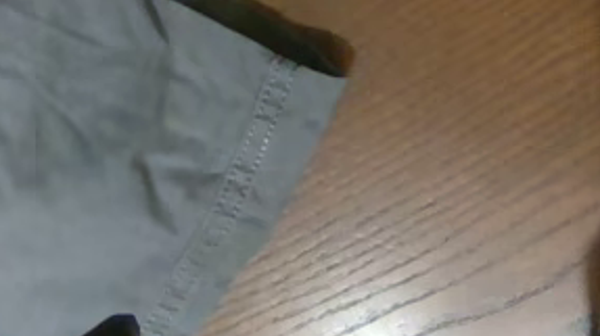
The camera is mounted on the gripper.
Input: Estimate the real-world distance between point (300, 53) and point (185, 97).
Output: I'd say 51 mm.
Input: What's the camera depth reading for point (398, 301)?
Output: 272 mm.
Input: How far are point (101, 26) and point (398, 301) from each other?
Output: Close to 164 mm.
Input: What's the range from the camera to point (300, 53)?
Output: Roughly 264 mm.
